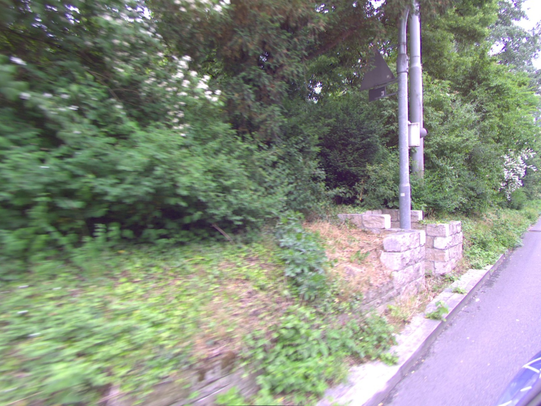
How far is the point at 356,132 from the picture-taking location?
7377 millimetres

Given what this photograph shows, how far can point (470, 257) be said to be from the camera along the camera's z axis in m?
7.49

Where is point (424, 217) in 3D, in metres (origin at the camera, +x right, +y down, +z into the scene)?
(3.53, 0.32, 7.73)

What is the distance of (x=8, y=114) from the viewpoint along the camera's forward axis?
2.76 m

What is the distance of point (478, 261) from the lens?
708 centimetres

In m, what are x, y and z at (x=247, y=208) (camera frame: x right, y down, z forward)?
(-0.26, 0.06, 3.75)

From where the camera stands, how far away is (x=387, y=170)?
24.6 ft

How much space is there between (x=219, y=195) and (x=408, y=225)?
4.11 meters

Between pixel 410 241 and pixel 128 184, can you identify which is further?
pixel 410 241

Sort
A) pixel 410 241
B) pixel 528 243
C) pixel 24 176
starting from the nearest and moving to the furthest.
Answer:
pixel 24 176 → pixel 410 241 → pixel 528 243

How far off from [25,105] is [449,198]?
9805 millimetres

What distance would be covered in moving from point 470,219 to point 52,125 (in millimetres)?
11150

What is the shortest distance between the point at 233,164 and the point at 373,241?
2711 millimetres

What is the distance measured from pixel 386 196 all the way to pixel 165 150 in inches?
215

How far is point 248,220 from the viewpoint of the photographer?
438 cm

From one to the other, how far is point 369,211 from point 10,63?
5167 millimetres

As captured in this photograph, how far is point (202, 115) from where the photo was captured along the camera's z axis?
3.96 meters

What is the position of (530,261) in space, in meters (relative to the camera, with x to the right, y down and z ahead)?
(6.13, 1.33, 8.04)

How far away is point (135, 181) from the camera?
105 inches

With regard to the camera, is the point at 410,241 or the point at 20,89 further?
the point at 410,241

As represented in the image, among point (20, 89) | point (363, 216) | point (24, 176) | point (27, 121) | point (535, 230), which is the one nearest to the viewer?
point (24, 176)

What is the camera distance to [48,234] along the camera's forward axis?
269 centimetres
